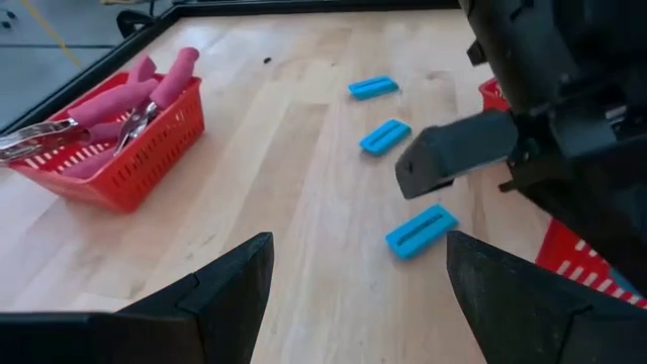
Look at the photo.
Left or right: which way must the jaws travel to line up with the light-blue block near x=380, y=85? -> Right, judging by the image.
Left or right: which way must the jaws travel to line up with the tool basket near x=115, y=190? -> Left, judging by the image.
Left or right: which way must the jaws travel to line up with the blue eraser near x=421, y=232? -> Right, judging by the image.
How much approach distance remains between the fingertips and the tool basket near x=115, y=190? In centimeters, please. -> About 15.0 centimeters, forward only.
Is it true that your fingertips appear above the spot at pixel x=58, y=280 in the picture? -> Yes.
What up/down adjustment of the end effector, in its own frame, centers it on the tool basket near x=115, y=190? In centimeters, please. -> Shift 3.9 centimeters down.
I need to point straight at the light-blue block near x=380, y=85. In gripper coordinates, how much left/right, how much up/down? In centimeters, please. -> Go 5.0 centimeters right and 3.6 centimeters up.
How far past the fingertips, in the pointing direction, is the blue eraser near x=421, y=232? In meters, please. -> About 0.111 meters along the axis.
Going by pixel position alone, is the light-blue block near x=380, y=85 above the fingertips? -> Yes.
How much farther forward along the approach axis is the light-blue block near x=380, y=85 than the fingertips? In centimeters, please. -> It's 29.0 centimeters.
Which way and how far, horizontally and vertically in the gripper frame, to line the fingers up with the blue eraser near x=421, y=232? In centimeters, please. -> Shift 5.7 centimeters right and 5.5 centimeters down.
